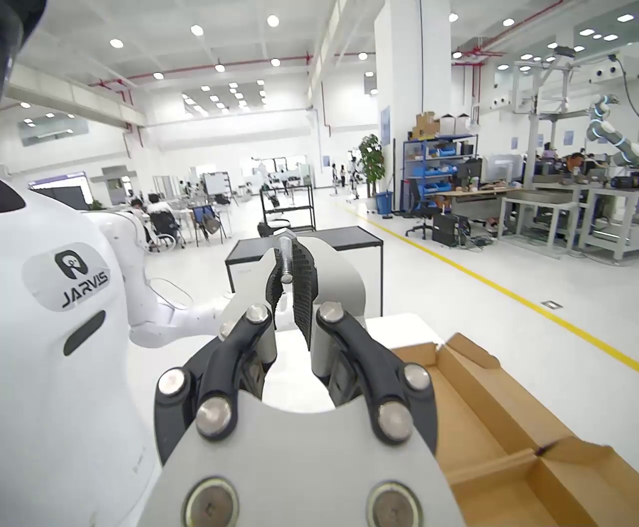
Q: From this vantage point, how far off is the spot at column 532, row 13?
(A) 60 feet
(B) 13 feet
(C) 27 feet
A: B
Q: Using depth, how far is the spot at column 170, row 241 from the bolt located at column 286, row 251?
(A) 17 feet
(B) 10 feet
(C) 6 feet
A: A
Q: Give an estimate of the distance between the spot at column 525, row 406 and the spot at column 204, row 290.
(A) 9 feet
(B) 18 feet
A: A
